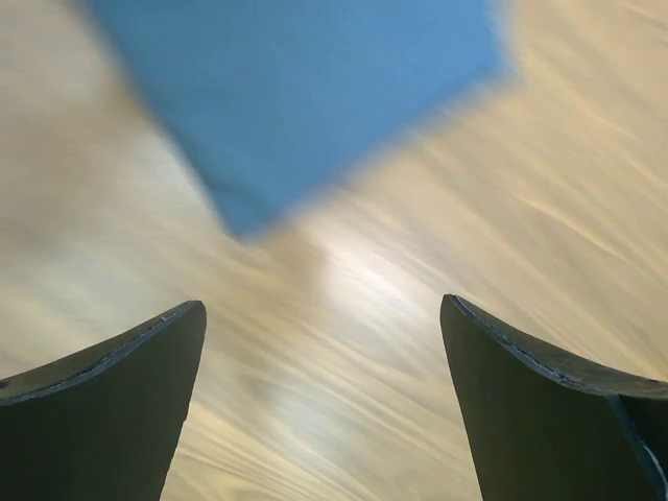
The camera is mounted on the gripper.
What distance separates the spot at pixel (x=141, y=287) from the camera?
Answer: ~253mm
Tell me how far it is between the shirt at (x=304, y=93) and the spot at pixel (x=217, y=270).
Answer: ~125mm
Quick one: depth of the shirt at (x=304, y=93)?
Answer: ~262mm
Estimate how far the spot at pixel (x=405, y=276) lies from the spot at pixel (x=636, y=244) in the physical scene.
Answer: ~186mm
